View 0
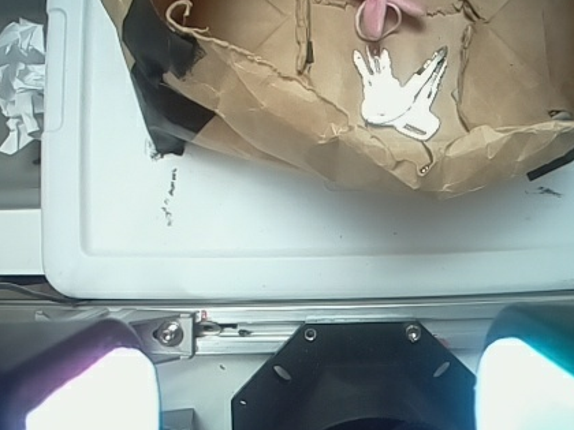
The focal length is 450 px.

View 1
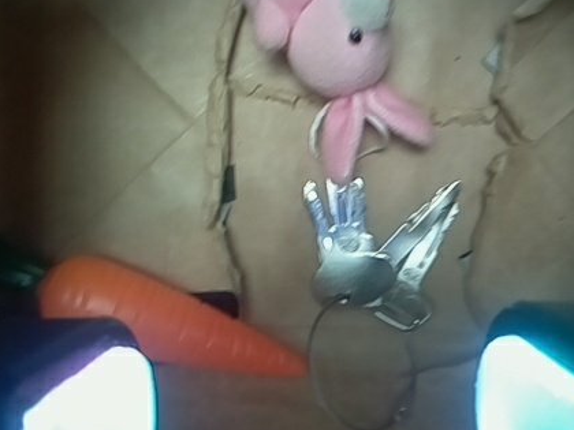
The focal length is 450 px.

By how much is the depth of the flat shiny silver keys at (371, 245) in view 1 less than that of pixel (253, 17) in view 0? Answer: 0.107 m
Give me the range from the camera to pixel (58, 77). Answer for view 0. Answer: about 0.296 m
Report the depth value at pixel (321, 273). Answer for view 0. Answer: about 0.287 m
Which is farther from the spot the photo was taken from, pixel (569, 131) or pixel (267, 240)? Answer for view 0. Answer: pixel (267, 240)
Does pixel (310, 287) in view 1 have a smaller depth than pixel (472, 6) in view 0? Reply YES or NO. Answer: YES
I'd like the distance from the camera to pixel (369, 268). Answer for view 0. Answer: about 0.286 m
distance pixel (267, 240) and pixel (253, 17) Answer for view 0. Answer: about 0.144 m
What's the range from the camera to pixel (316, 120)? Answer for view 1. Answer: about 0.161 m
